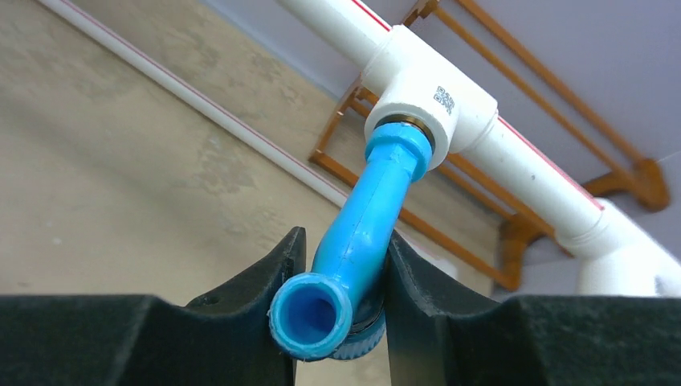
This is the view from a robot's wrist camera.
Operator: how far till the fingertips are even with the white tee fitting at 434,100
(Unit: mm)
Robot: The white tee fitting at 434,100 is 41 millimeters ahead.
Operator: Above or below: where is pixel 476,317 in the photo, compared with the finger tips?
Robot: Pixel 476,317 appears below the finger tips in the photo.
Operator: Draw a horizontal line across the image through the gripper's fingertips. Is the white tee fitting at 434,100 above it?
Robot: Yes.
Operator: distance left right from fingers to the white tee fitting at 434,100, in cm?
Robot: Roughly 3.8 centimeters right.
